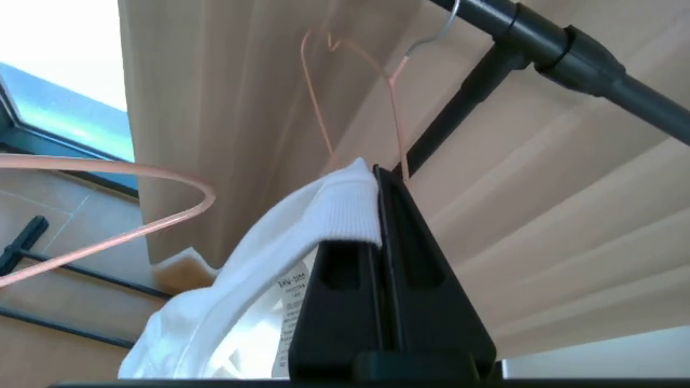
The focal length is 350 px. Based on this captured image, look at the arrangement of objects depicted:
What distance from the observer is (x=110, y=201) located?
1212 mm

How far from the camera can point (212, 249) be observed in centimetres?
107.1

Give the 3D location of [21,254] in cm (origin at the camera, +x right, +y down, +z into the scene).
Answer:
(-95.2, 18.3, 101.5)

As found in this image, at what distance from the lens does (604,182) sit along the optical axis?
39.5cm

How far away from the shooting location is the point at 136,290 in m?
1.085

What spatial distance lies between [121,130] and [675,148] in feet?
4.793

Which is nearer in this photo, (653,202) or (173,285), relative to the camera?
(653,202)

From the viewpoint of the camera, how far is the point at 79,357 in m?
0.941

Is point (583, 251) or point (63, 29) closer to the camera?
point (583, 251)

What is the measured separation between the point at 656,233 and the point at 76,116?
5.246 feet

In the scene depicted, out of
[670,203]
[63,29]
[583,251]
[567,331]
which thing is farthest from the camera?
[63,29]

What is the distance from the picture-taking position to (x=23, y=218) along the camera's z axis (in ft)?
3.565

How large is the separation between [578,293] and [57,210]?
1460mm

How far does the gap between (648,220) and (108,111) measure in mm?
1445

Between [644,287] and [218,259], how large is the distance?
105.0 cm

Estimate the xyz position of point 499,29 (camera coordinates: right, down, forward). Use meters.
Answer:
(0.105, -0.108, 0.226)

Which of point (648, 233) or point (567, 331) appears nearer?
point (648, 233)

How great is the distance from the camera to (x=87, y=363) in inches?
36.96

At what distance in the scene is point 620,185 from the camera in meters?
0.386

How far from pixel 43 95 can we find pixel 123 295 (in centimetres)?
74.7

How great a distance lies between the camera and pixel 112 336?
99.4cm

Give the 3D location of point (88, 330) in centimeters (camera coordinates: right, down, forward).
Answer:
(-72.6, 39.4, 98.4)

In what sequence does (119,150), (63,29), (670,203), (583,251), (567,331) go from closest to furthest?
(670,203), (583,251), (567,331), (63,29), (119,150)
